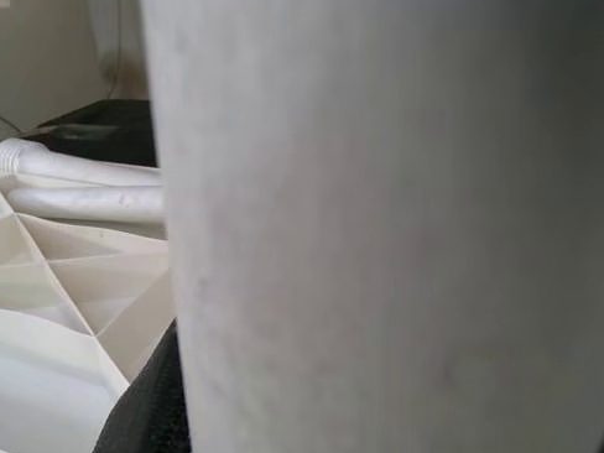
What distance is the spot at 388,430 from the camera at? (in inches)
2.2 inches

Say the depth of the spot at 422,279. (in inches)
1.9 inches

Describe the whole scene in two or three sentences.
A blurry, pale grey surface very close to the camera fills most of the view and hides what is behind it. To its left is an off-white, plastic-looking panel with raised ribs forming triangular compartments, with white tubes lying across its far end. Dark objects show behind the tubes and at the bottom, and a pale wall is in the background.

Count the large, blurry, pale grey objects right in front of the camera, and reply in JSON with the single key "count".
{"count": 1}

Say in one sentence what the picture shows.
The picture shows a blurry, pale grey object close to the camera, partly blocking the view of an off-white ribbed panel and white tubes on the left.

Depth reading at the leg at 412,235? (in inches)
1.8 inches

what's the real distance the spot at 388,430 to the leg at 412,235
(in inches)
0.9 inches

